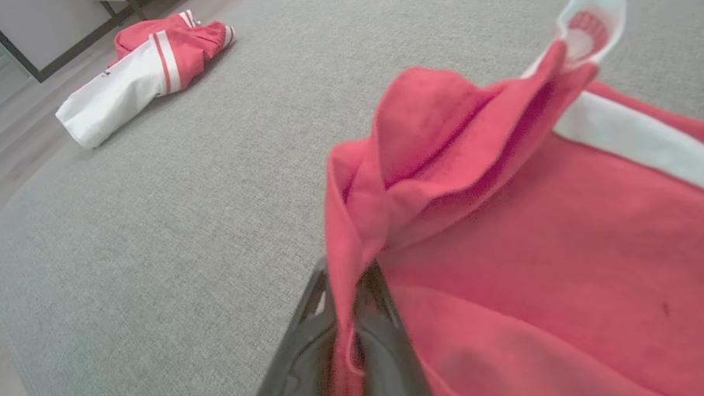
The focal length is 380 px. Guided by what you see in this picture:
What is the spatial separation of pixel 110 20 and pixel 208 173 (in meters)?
2.143

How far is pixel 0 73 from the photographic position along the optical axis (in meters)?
2.149

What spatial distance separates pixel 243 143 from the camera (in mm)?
278

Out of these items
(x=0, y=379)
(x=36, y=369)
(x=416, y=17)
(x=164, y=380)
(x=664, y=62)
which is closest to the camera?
(x=164, y=380)

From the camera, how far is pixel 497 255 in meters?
0.140

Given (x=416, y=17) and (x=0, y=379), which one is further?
(x=0, y=379)

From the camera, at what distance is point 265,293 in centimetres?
19.3

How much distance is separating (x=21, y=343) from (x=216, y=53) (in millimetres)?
301

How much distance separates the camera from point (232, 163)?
0.268 metres

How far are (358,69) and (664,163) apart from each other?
0.206 meters

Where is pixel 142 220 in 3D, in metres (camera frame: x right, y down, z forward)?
(-0.150, 0.016, 0.268)

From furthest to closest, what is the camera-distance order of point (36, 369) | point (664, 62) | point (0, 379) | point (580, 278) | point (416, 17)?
point (0, 379)
point (416, 17)
point (36, 369)
point (664, 62)
point (580, 278)

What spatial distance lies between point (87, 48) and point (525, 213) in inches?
91.21

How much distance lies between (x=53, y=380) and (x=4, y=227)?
221 mm

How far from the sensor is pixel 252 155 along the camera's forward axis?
0.266 metres

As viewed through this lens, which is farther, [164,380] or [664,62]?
[664,62]

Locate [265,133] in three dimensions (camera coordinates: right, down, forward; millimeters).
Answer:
(-62, -45, 277)

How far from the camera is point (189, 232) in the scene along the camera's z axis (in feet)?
0.791

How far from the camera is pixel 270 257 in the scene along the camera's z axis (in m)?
0.206

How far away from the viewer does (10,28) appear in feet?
5.350

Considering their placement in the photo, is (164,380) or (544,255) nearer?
(544,255)

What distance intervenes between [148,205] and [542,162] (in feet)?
0.838

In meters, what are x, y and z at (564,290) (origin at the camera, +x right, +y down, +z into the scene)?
(0.072, 0.031, 0.128)
